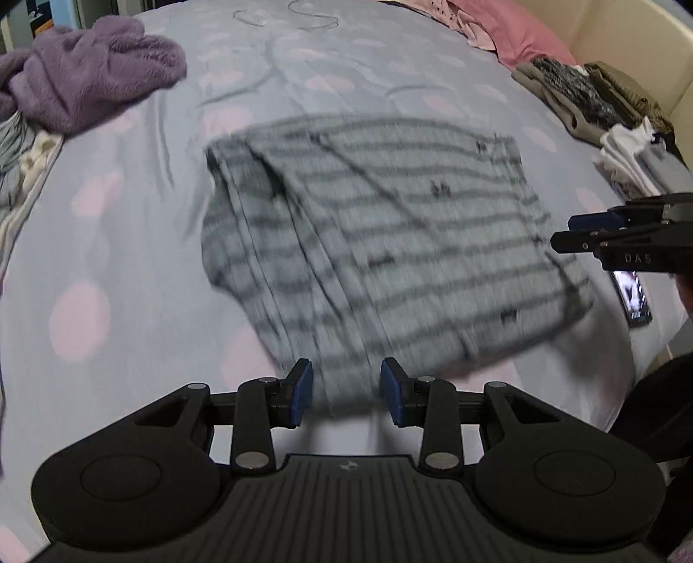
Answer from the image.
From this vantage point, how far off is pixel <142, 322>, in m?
0.210 meters.
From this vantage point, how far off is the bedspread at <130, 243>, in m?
0.238 meters.
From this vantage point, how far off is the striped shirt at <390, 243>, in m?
0.212 meters.
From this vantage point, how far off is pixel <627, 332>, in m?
0.276 meters.
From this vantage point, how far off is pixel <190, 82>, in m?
0.382 meters.
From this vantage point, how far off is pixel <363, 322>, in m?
0.190 meters.
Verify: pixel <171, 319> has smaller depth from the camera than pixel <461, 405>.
No.
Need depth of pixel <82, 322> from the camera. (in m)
0.198 meters.
